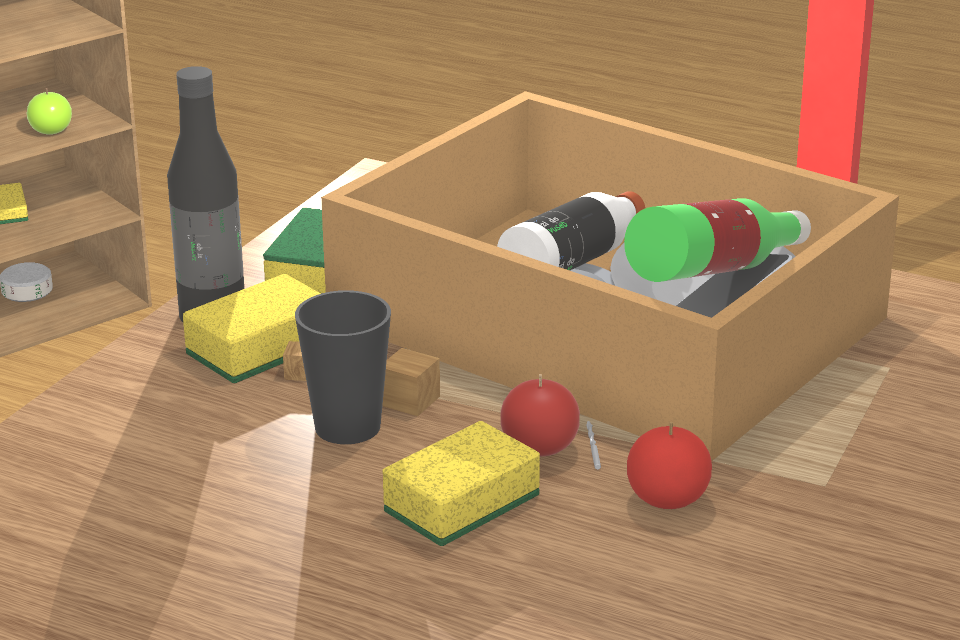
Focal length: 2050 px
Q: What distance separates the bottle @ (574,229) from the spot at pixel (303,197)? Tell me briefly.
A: Straight line: 6.8 ft.
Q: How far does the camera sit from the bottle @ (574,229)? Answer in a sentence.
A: The depth is 5.8 ft.
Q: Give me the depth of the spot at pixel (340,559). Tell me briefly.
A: 4.9 ft.
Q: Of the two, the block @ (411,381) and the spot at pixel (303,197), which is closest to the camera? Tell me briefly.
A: The block @ (411,381).
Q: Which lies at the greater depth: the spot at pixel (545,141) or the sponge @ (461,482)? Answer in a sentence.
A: I think the spot at pixel (545,141).
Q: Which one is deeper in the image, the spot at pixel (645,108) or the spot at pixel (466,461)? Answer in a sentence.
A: I think the spot at pixel (645,108).
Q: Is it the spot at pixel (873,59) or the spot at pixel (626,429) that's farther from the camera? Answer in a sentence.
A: The spot at pixel (873,59) is the more distant one.
